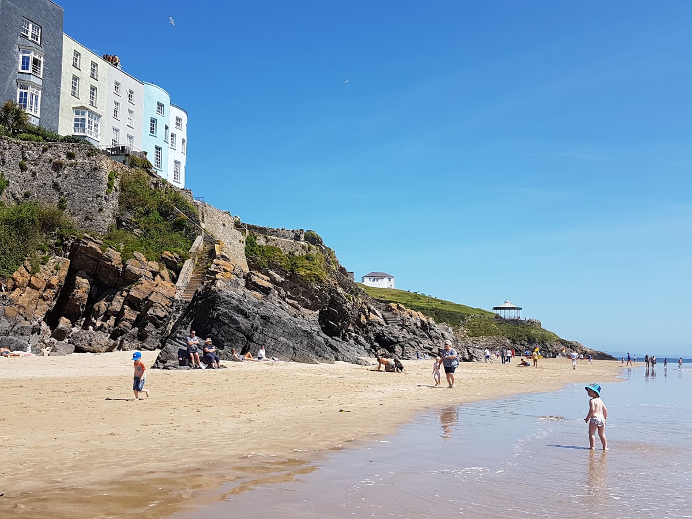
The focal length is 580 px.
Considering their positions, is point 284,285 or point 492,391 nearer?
point 492,391

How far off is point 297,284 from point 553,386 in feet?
72.5

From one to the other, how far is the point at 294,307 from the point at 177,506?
32.6m

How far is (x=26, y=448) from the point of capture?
802 cm

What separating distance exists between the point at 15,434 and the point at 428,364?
1158 inches

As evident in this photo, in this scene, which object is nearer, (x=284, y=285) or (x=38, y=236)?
(x=38, y=236)

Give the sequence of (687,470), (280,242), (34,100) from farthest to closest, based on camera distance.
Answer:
(280,242)
(34,100)
(687,470)

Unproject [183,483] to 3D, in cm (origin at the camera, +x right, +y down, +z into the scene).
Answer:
(-191, 263, 672)

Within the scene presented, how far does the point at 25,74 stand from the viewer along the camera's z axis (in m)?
40.4

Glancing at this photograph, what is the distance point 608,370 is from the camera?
2026 inches

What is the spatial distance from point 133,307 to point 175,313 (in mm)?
2122

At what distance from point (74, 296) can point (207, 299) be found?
827cm

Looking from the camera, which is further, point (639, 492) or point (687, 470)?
point (687, 470)

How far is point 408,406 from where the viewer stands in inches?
605

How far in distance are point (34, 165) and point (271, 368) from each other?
22286 mm

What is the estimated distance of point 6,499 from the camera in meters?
5.75

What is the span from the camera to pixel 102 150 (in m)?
40.8

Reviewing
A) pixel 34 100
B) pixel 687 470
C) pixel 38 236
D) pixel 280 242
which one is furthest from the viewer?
pixel 280 242

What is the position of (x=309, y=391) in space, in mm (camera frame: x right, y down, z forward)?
(-1062, 3864, 16862)

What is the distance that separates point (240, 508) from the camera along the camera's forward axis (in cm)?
592

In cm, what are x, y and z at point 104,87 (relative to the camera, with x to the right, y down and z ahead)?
(-2064, -1470, 4873)

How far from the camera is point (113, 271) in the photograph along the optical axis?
30139 mm

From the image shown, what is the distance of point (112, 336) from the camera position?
2741 centimetres
